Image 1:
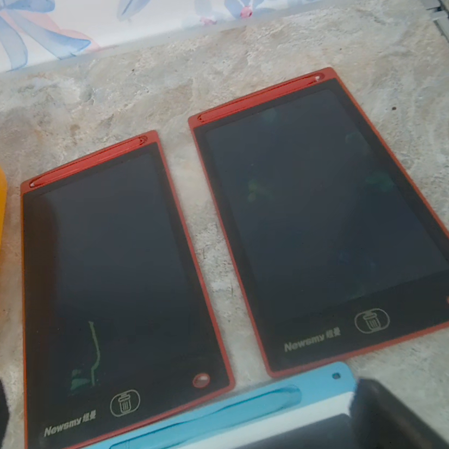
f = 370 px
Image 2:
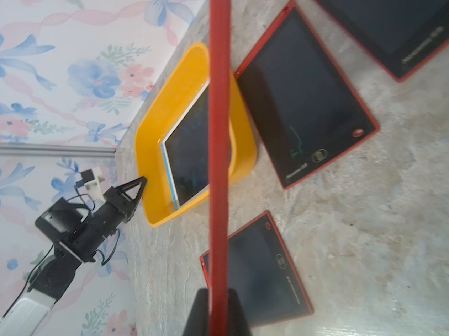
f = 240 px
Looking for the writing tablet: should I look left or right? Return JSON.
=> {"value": "right"}
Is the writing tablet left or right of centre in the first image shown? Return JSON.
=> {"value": "left"}
